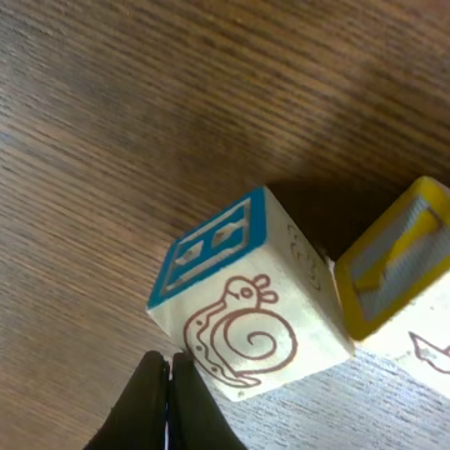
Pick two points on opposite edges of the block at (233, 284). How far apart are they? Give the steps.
Actual size ≈ 4.1 cm
Opposite edges: (192, 230), (303, 376)
Size in pixels = √((303 - 192)² + (376 - 230)²) = 183 px
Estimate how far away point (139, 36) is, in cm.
8.7
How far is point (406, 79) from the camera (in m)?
0.08
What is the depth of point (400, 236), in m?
0.08
